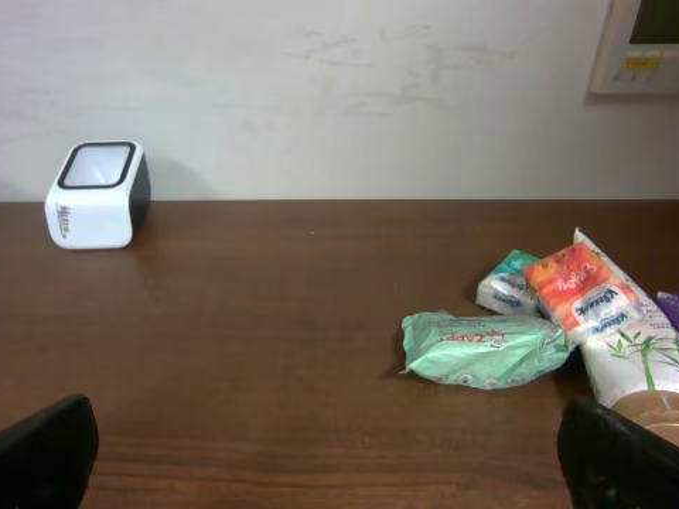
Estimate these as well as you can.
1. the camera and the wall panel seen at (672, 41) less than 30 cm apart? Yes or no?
no
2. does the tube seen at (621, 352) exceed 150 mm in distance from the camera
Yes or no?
yes
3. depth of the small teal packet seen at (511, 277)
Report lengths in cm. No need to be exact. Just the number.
41
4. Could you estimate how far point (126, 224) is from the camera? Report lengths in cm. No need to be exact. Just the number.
49
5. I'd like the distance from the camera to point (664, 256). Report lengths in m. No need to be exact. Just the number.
0.52
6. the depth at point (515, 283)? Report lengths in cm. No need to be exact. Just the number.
40
